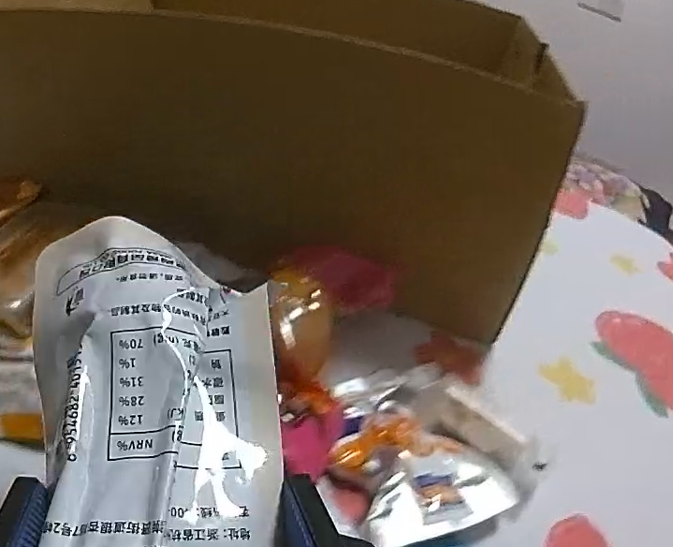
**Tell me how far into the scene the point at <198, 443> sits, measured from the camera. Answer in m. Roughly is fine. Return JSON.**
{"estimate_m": 0.11}

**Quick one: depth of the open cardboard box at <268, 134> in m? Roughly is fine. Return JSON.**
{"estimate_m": 0.24}

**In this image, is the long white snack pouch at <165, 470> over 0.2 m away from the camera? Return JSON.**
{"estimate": false}

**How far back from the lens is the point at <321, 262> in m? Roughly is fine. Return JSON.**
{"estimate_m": 0.25}

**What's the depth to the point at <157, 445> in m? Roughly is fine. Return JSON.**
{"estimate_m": 0.10}

